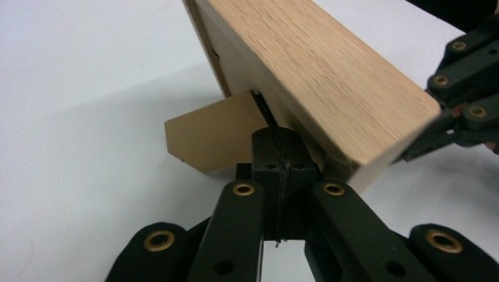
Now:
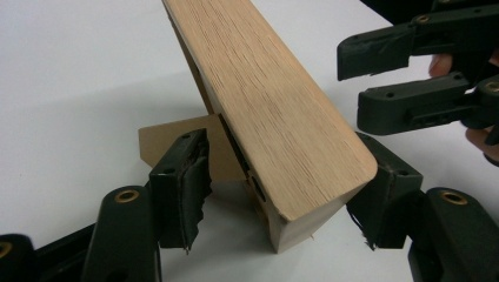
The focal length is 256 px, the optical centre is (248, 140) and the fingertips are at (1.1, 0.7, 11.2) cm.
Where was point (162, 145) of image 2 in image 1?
[191, 133]
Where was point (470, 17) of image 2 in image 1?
out of view
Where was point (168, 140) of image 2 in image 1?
[199, 127]
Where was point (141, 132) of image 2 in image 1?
[168, 124]
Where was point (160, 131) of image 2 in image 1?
[188, 119]
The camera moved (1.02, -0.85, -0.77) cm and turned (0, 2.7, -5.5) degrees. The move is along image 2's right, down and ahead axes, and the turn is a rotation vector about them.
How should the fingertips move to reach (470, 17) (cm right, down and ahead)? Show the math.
Same point in image 1: out of view, so can't triangulate
Depth by eye: about 12.6 cm
Right of the camera: about 11.0 cm
Down from the camera: about -6.2 cm
Offset = (right, down, depth) - fingertips = (11.0, -6.2, 12.6) - (1.1, 0.7, 11.2) = (9.9, -6.9, 1.4) cm
Between the fingers? no
